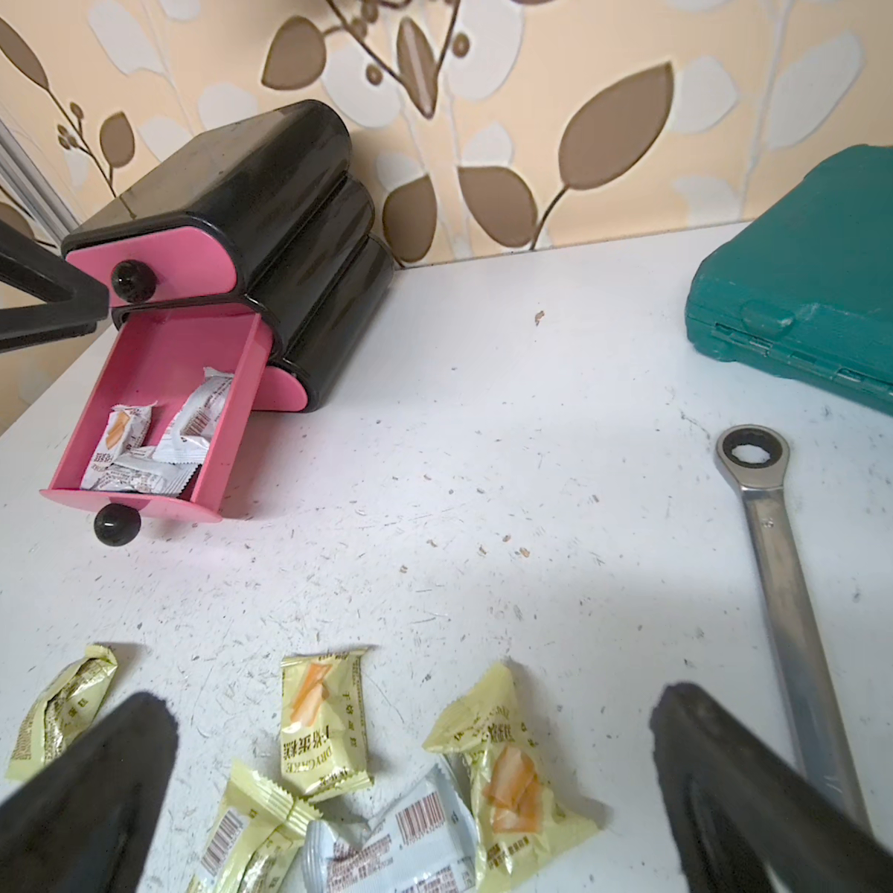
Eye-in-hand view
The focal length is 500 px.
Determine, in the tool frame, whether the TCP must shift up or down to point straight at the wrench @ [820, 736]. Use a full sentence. In the gripper's own frame, pointing straight at the wrench @ [820, 736] requires the gripper to move down.
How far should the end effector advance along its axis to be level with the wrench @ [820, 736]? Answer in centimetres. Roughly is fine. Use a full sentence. In the pointing direction, the distance still to close between the jaws and the wrench @ [820, 736] is 7 centimetres.
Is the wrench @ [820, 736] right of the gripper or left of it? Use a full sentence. The side of the gripper that the wrench @ [820, 736] is on is the right.
